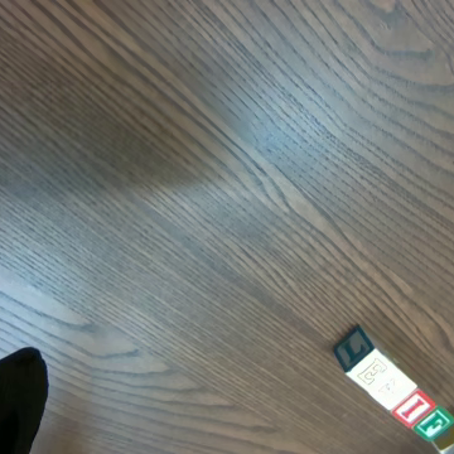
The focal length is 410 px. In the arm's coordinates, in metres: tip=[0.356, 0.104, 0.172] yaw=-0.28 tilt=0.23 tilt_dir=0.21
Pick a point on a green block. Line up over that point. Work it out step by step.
Green block: pixel (439, 420)
Where the gripper would land: (197, 186)
Gap right in the image ≈ 0.190 m
Gap up in the image ≈ -0.200 m
Image right, in the arm's axes = (cos(yaw), sin(yaw)) = (cos(-0.28), sin(-0.28)) = (0.961, -0.276)
Image up, in the arm's axes = (-sin(yaw), cos(yaw)) = (0.276, 0.961)
Move = gap right × image right + gap up × image up = 0.190 × (0.961, -0.276) + (-0.200) × (0.276, 0.961) = (0.127, -0.245) m
Target = tip + move = (0.356, 0.104) + (0.127, -0.245) = (0.483, -0.141) m
Distance to move = √(0.127² + (-0.245)²) = 0.276 m
Lined up before the move (within 0.02 m)? 0.276 ≥ 0.02, so no
